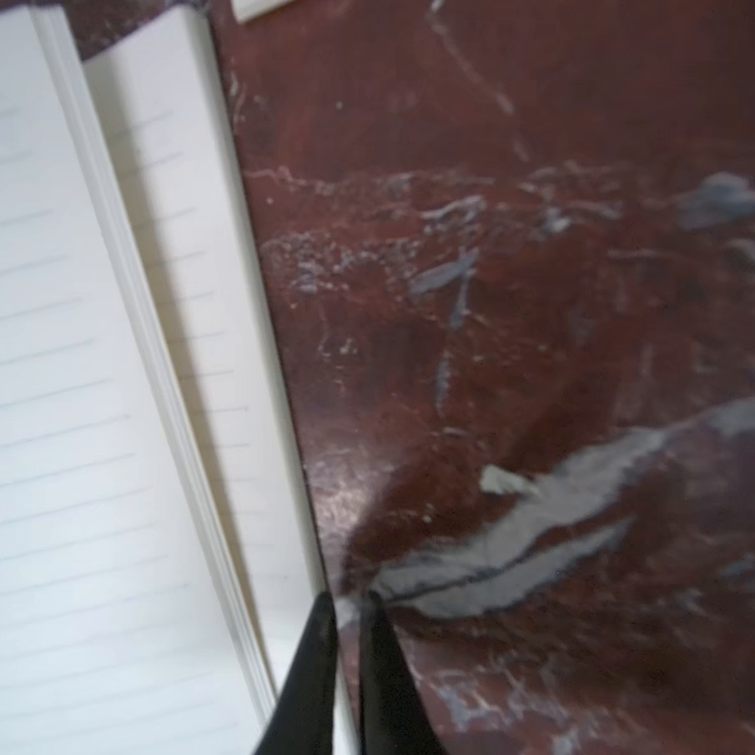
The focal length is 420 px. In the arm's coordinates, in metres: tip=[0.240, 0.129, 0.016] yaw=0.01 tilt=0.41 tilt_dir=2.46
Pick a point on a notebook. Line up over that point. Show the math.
Notebook: pixel (17, 384)
Where the gripper would land: (356, 594)
Offset right in the image ≈ -0.073 m
Offset up in the image ≈ 0.048 m
Image right, in the arm's axes = (cos(yaw), sin(yaw)) = (cos(0.01), sin(0.01)) = (1.000, 0.010)
Image up, in the arm's axes = (-sin(yaw), cos(yaw)) = (-0.010, 1.000)
Move = offset right · image right + offset up · image up = -0.073 · (1.000, 0.010) + 0.048 · (-0.010, 1.000) = (-0.073, 0.047) m
New position = tip + move = (0.240, 0.129) + (-0.073, 0.047) = (0.167, 0.176) m
Length of the move = √((-0.073)² + 0.047²) = 0.087 m
Lined up before the move (within 0.02 m)? 0.087 ≥ 0.02, so no
